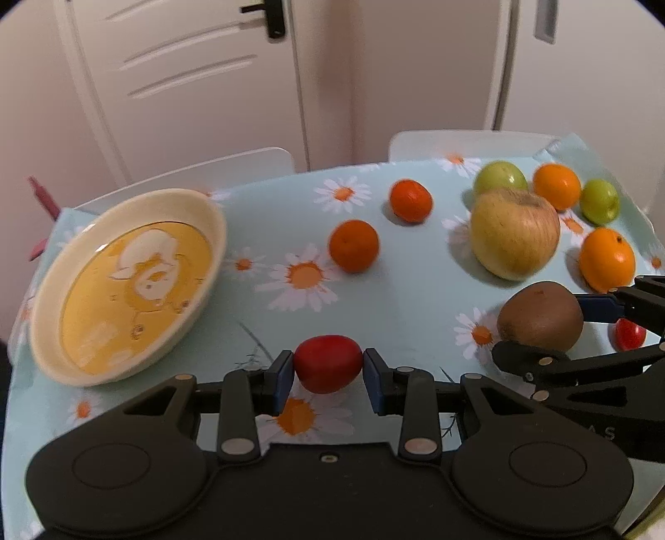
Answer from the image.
Query: After turning the image 90 degrees counterclockwise, is the kiwi below or above the small red fruit at (328, 376)? Return JSON.
Result: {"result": "above"}
Query: With pixel x growing to the right, is the x of the kiwi minus the x of the small red fruit at (328, 376) negative or positive? Return JSON.
Result: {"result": "positive"}
Query: Does the part of the cream oval bowl at (210, 220) fall inside the left half of the frame? Return JSON.
Result: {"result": "yes"}
Query: If a hook dragged the cream oval bowl at (210, 220) horizontally until it reached the nearer side edge of the picture, would it move left or right? Return JSON.
Result: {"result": "left"}
